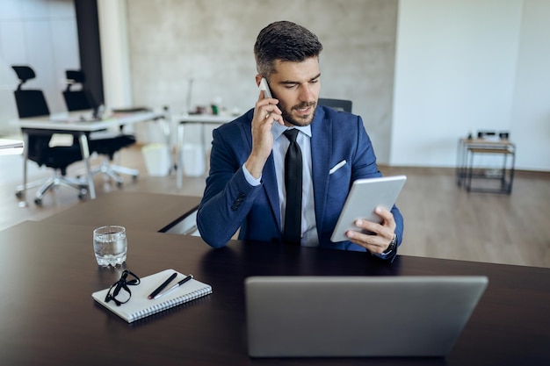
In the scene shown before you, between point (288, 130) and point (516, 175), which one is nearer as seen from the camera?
point (288, 130)

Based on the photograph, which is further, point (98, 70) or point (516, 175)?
point (98, 70)

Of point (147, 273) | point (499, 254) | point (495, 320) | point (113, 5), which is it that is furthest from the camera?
point (113, 5)

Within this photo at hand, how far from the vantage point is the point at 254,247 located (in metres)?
1.48

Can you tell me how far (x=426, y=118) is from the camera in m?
6.42

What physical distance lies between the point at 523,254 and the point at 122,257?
3.17 meters

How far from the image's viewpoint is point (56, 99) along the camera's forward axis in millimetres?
8820

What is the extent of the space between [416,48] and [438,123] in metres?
1.04

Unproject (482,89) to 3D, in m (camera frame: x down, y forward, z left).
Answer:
(-1.22, 6.17, -2.72)

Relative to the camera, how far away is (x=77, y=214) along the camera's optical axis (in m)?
2.09

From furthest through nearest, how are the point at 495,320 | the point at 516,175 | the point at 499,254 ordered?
the point at 516,175 → the point at 499,254 → the point at 495,320

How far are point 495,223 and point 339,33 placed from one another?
3584 millimetres

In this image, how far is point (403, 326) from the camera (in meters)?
0.86

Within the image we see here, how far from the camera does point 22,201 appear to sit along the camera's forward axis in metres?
4.91

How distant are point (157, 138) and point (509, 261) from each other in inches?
237

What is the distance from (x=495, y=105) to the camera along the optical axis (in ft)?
20.2

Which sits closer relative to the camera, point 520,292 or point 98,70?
point 520,292

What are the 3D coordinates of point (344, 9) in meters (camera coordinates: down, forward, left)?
(-2.42, 6.56, -0.97)

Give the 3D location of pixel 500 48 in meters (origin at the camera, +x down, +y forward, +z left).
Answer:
(-1.71, 6.00, -2.87)

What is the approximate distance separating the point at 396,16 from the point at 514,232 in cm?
352

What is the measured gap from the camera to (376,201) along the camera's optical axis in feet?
4.16

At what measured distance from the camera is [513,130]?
20.2 ft

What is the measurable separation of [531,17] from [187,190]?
4667 millimetres
